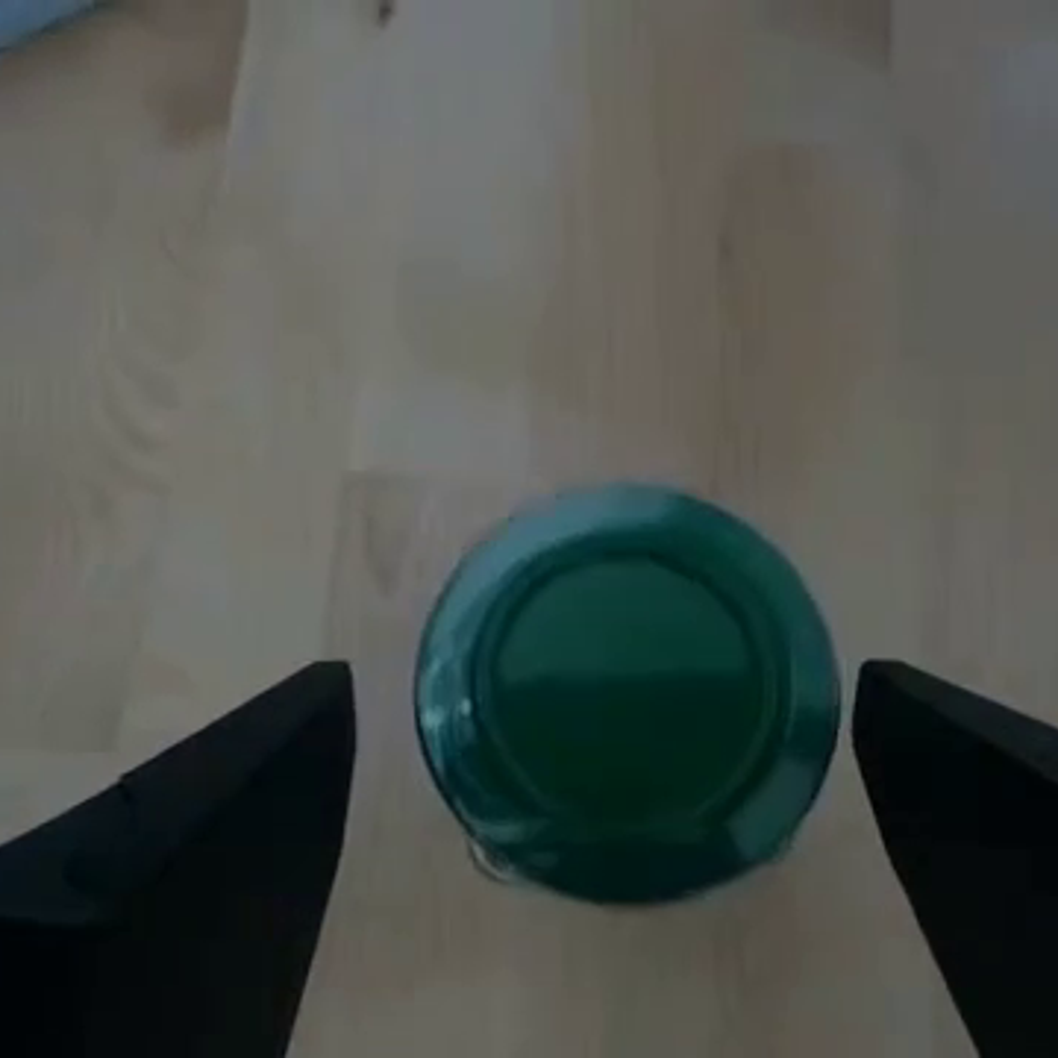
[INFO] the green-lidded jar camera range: 9.9 centimeters
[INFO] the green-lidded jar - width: 4.5 centimeters
